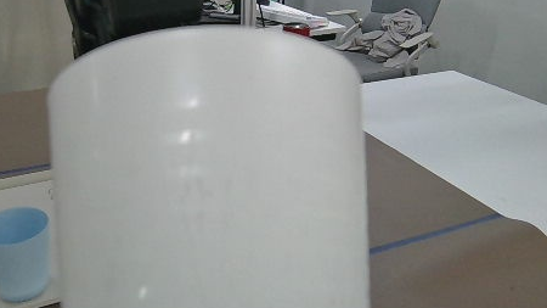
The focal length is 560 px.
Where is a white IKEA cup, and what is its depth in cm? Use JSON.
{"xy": [208, 143], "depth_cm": 12.2}
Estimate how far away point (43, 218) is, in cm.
63.4
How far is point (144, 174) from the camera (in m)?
0.123
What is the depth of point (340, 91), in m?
0.140
